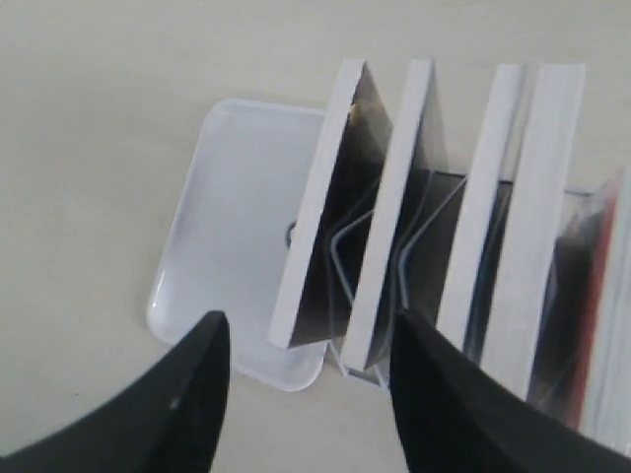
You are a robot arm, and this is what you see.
(1) Taking point x=351, y=334 as the reference, how far behind it is point x=419, y=274 in depth?
[a] 5.8cm [b] 16.8cm [c] 9.9cm [d] 3.4cm
Solution: a
(2) From where this photo was taken, how far away is point x=560, y=100?
[a] 19.8cm [b] 10.1cm [c] 14.2cm
Solution: a
(3) I want to know how far point x=317, y=438 is from point x=345, y=441.
[a] 4.4cm [b] 0.8cm [c] 1.4cm [d] 2.5cm
Solution: d
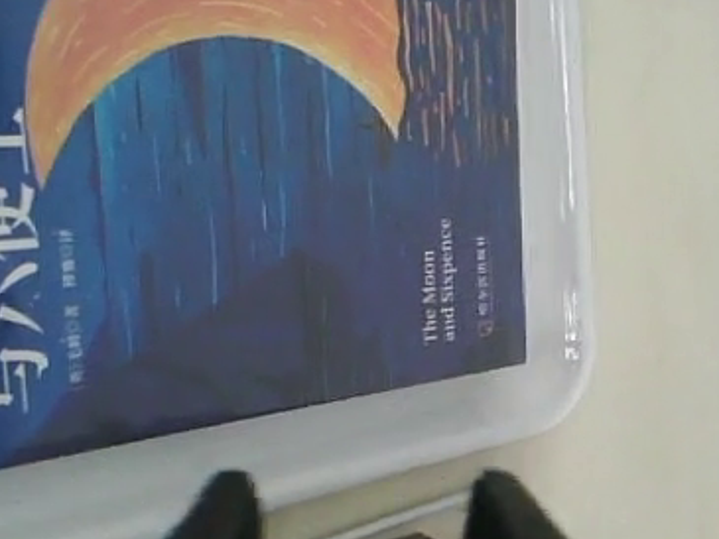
(4) Taking point x=81, y=213 as the reference, how far behind it is point x=627, y=240 in depth?
[a] 21.1cm [b] 11.7cm [c] 38.0cm [d] 68.6cm
Solution: b
(5) From where this photo was taken, how far away is point x=140, y=315?
[a] 26.8cm [b] 12.8cm
Solution: a
(6) I want to know how far point x=593, y=412 is from point x=119, y=166.
[a] 13.7cm [b] 20.5cm
Solution: b
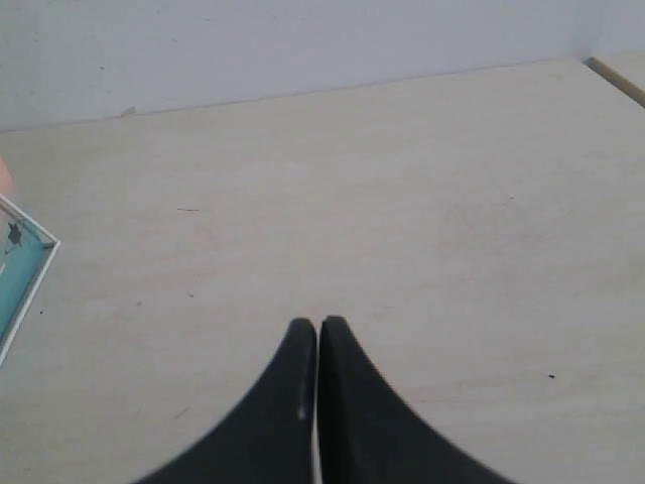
(7) Taking point x=346, y=449 as the reference, how far behind it is point x=574, y=248 in depth?
[a] 61.5cm [b] 31.0cm
Solution: b
(8) From where this photo was taken, how far away is point x=29, y=226?
[a] 19.9cm [b] 41.2cm
Solution: b
(9) I want to know how far point x=29, y=226 is from point x=349, y=200.
[a] 27.0cm [b] 54.8cm
Solution: a
